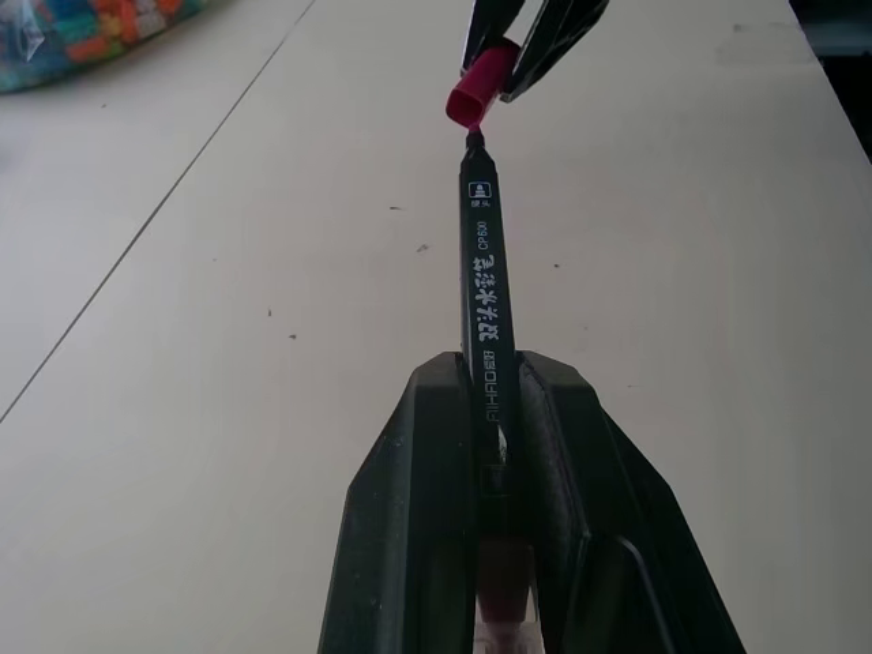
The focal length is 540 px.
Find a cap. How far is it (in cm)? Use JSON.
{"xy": [480, 90], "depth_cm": 12.9}
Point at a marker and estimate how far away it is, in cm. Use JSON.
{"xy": [480, 274], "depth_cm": 9.9}
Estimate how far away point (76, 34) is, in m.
0.39
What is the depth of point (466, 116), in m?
0.13
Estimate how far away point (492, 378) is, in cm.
8.6
